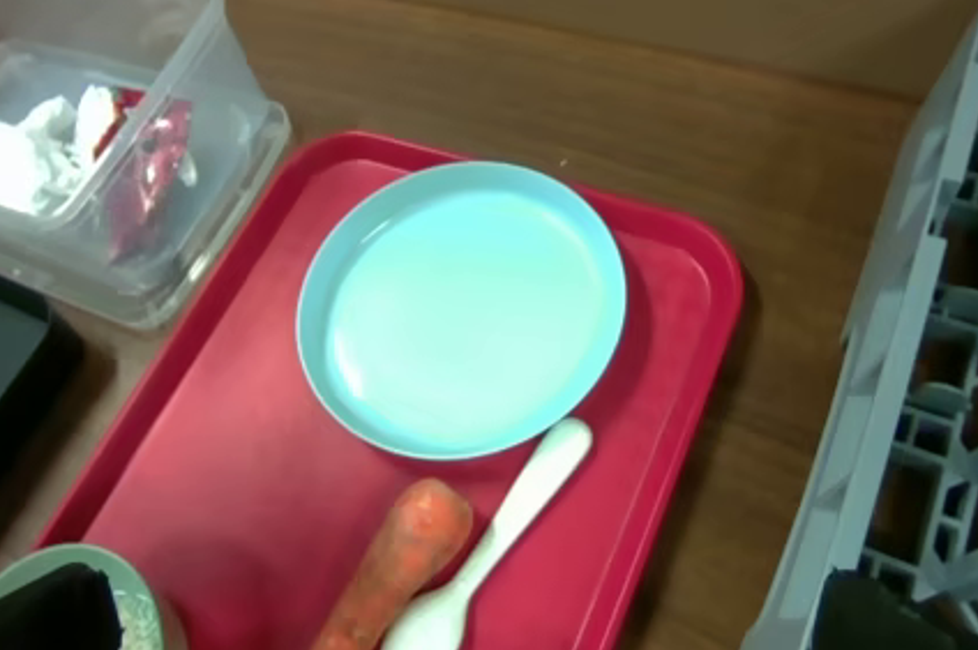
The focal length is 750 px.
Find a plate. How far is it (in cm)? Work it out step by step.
Position in the image: (464, 282)
Edge pixels: (313, 384), (610, 236)
Apparent span = √((610 − 313)² + (384 − 236)²) = 332 px
True span ≈ 18.3 cm
Depth = focal length × true span ÷ apparent span = 750 × 18.3 ÷ 332 = 41.3 cm
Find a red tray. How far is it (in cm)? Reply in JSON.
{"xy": [234, 492], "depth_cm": 41.1}
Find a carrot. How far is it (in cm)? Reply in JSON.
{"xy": [425, 531], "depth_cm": 34.1}
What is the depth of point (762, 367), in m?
0.385
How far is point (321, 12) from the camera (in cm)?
57.9
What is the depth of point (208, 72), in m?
0.452
